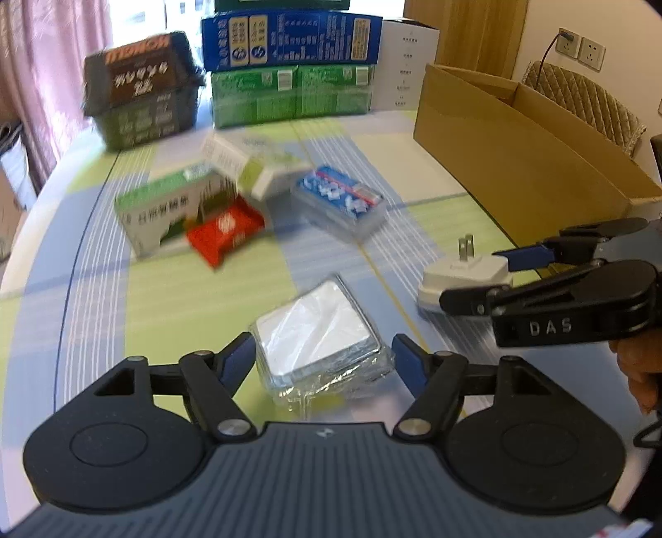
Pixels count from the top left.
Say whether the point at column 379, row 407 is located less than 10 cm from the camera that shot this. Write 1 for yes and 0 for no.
0

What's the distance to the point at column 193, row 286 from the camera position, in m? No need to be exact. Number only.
0.24

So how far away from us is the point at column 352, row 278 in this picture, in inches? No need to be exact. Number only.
10

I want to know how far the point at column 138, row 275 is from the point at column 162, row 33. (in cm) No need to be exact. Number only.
34

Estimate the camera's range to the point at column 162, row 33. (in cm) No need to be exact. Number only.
30

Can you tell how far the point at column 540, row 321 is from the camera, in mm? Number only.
125

